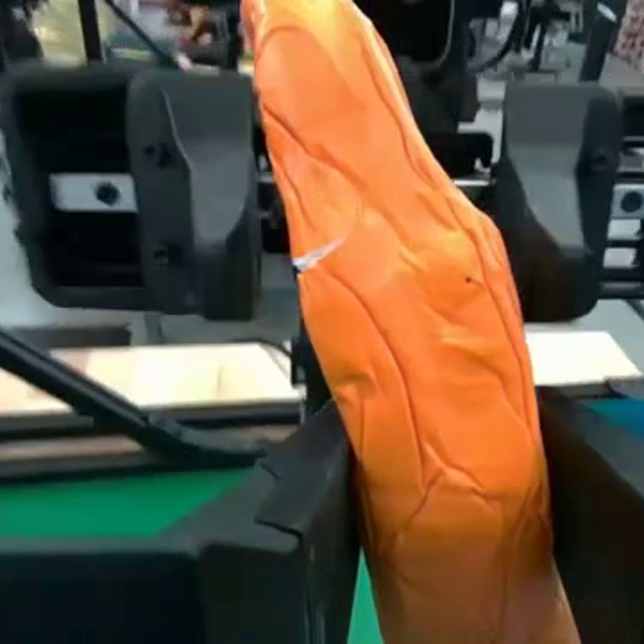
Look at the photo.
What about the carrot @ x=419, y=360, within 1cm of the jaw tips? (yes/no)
No
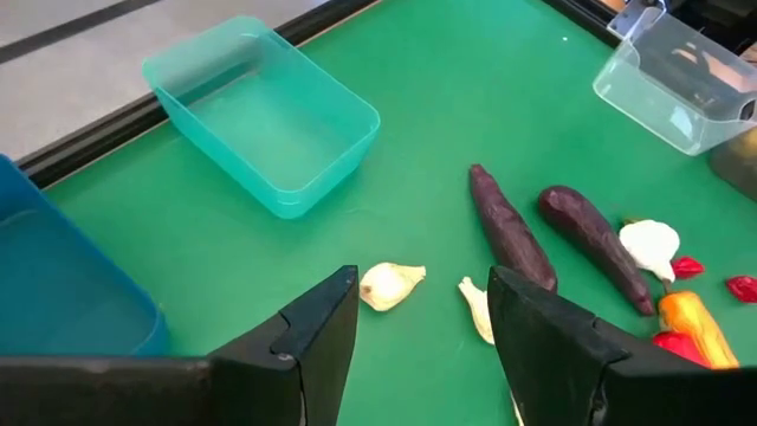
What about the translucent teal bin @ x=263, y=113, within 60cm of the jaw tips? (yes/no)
Yes
